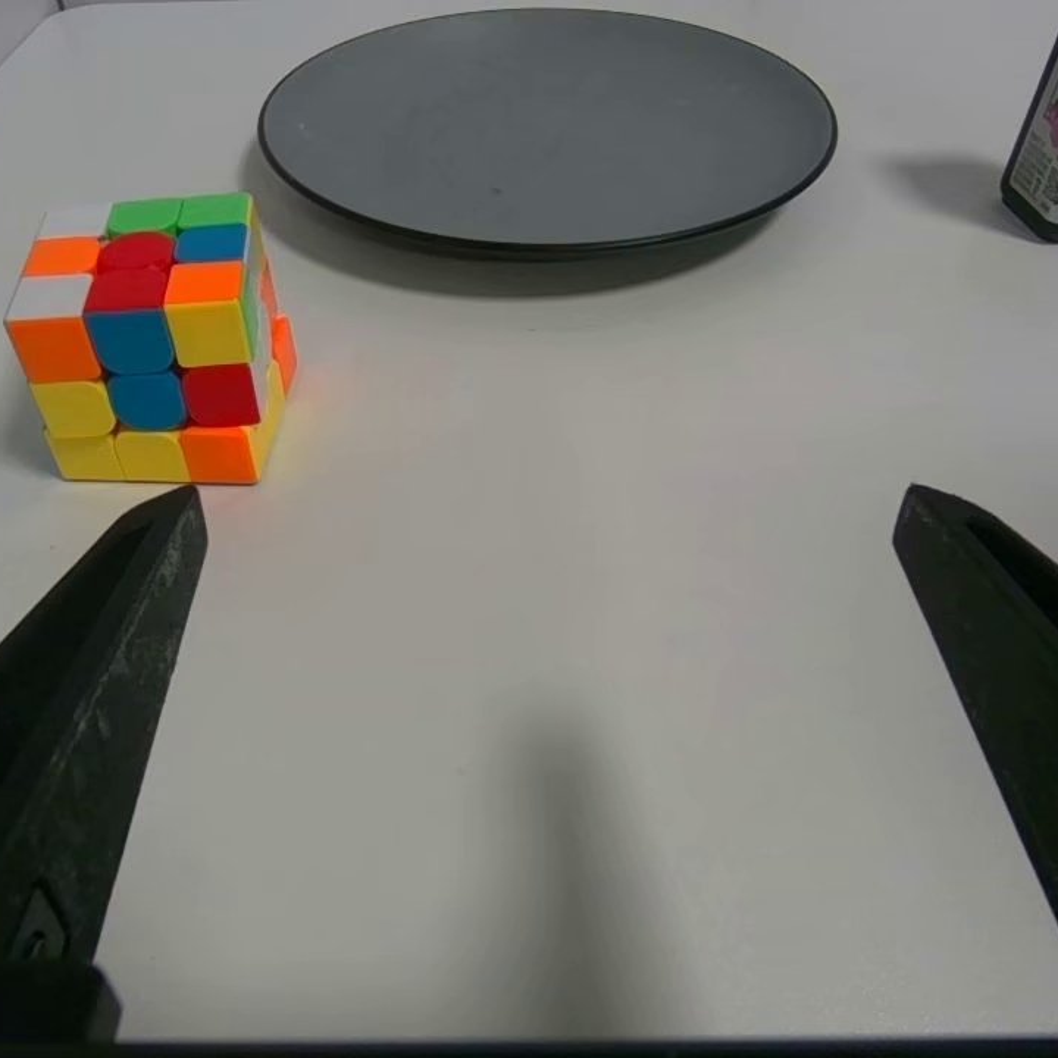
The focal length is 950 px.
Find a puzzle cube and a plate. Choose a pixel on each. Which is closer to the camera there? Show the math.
Puzzle cube: pixel (150, 325), depth ≈ 22.8 cm
Plate: pixel (522, 134), depth ≈ 39.4 cm
Comparison: 22.8 < 39.4
Closer to the camera: puzzle cube
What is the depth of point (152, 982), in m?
0.175
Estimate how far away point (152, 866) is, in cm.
19.0
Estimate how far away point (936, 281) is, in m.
0.323
